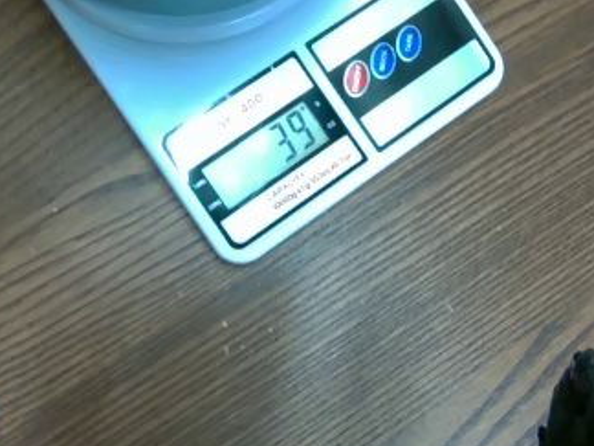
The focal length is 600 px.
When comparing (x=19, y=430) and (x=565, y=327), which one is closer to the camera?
(x=19, y=430)

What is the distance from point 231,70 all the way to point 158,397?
0.14 meters

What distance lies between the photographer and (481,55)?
260 millimetres

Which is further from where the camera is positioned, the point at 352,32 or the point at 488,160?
the point at 488,160

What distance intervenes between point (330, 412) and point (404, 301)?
5.6 centimetres

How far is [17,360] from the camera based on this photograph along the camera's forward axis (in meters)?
0.24

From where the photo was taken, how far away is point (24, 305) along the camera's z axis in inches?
9.72

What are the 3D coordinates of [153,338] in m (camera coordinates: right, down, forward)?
(-0.060, 0.048, 0.251)

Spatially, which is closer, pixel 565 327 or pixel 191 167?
pixel 191 167

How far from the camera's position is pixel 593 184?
27.7cm

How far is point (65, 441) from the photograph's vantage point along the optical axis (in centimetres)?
24.4

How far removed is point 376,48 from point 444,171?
0.208 feet

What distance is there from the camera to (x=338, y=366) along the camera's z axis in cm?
25.8

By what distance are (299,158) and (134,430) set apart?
13.0cm

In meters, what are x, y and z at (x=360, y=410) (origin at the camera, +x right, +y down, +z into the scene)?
(0.026, 0.078, 0.257)

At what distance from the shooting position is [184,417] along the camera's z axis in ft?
0.82

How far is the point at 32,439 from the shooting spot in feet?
0.80

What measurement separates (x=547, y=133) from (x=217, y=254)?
0.16 m

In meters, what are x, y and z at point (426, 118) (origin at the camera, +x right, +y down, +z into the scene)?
(0.055, -0.045, 0.256)

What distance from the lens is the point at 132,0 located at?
0.19 m

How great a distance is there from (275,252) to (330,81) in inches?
3.01
